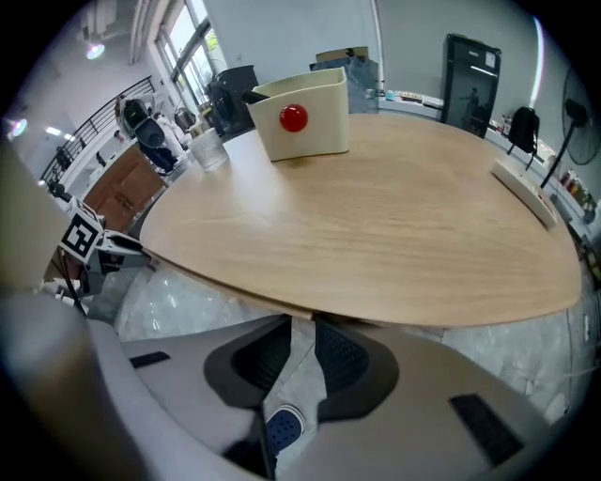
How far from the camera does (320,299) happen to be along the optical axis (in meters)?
0.074

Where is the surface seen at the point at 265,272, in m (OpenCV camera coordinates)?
(-0.024, 0.019, 0.091)

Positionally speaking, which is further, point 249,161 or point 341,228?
point 249,161

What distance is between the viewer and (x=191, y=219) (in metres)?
0.157

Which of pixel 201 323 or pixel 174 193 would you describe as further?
pixel 201 323

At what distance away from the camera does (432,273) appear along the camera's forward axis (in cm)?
6.5

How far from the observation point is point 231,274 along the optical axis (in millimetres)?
96

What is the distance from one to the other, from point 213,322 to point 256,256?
2.187 feet

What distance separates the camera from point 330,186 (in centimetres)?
12.6

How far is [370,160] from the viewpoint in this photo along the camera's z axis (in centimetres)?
14.1

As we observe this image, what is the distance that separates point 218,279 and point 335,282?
0.084 metres

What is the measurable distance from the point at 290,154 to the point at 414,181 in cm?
15.0

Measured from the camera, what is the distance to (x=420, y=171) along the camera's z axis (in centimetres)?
11.5

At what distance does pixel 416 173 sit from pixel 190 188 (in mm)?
369

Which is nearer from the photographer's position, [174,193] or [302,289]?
[302,289]

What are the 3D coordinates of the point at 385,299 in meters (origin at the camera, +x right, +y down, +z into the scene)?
(0.044, 0.029, 0.066)

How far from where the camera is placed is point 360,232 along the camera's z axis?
0.092 m

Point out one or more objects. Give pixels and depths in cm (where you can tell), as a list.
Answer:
- blue perforated shoe [281, 431]
- cream holder [306, 116]: 11.8 cm
